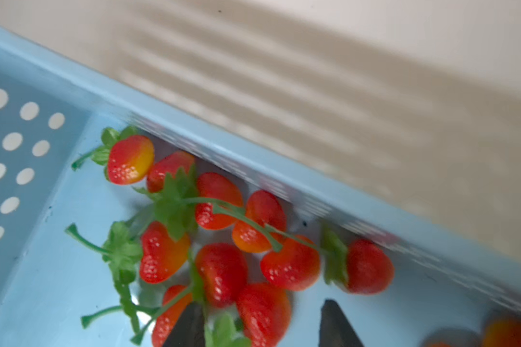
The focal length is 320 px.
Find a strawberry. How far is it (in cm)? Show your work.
Pixel: (265, 310)
Endpoints: (243, 323), (290, 309)
Span in the image = √((290 - 243)² + (323 - 309)²) = 49 px
Actual span ≈ 2.2 cm
Distance = focal length · actual span / span in the image = 320 · 2.2 / 49 = 14.4 cm
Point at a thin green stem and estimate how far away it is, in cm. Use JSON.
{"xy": [72, 228], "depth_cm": 17.0}
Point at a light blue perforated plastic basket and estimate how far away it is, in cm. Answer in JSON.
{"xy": [12, 288], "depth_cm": 17.1}
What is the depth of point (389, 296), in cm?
14.5
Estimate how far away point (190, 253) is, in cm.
15.8
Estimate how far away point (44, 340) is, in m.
0.163
